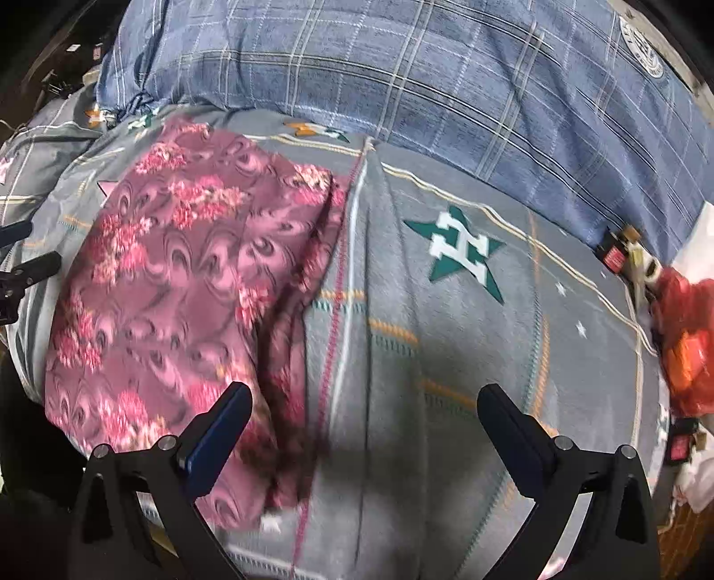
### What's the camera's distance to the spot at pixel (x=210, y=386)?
Approximately 13.3cm.

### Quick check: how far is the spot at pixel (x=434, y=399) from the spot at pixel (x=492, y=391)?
Approximately 7.3cm.

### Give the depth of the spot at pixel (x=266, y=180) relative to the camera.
Approximately 21.1cm.

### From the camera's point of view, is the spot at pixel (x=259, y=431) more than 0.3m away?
No.

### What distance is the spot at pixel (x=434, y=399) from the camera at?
Approximately 15.9cm.

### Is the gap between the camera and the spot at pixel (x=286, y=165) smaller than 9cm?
No.

